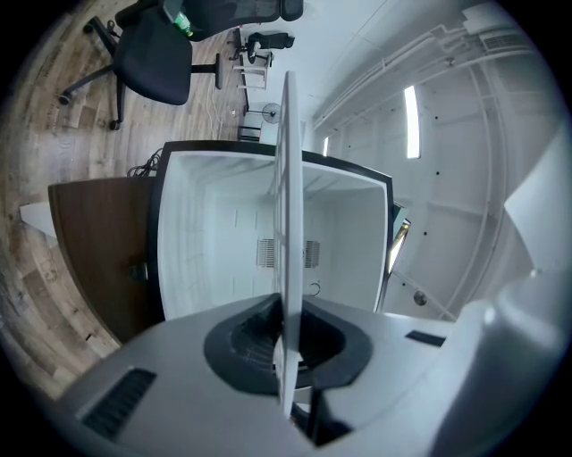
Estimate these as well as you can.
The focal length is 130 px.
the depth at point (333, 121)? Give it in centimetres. 380.9 cm
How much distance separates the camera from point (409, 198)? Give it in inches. 80.6 in
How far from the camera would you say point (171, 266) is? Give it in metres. 0.185 m
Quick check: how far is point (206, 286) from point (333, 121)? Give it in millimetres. 5521 mm
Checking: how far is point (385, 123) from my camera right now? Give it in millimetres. 2373 mm
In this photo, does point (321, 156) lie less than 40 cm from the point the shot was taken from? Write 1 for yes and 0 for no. 1
